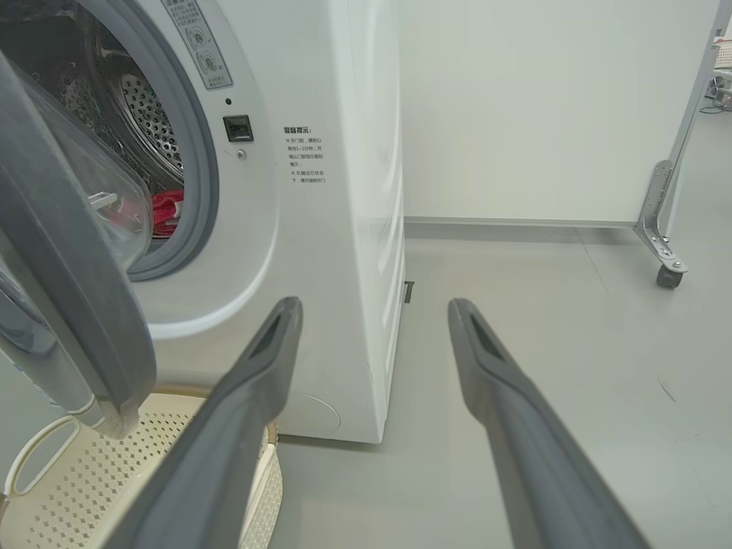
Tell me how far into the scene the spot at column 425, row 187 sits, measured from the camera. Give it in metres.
It's 1.014 m away.
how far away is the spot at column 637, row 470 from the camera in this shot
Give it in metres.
Approximately 0.498 m.
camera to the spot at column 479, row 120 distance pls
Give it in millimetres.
It's about 909 mm away.
